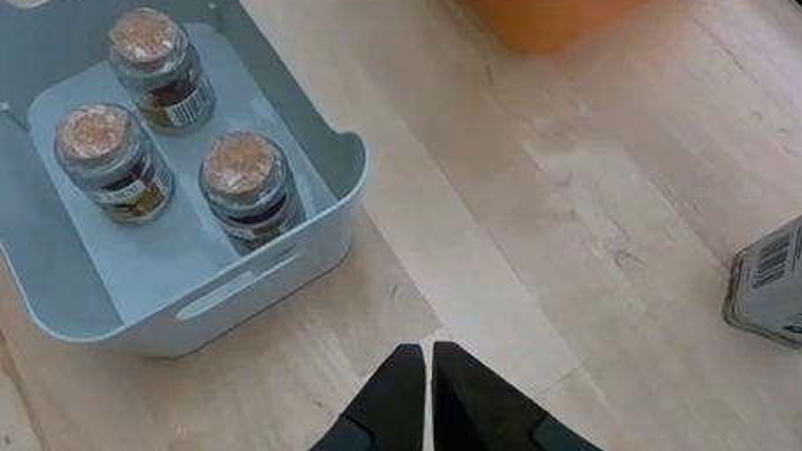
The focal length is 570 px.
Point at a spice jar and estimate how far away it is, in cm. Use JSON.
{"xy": [110, 157], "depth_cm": 24.7}
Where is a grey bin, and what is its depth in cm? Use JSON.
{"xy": [145, 288], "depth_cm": 28.4}
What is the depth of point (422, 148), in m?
0.313
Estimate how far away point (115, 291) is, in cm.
28.4
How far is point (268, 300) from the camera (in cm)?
27.1
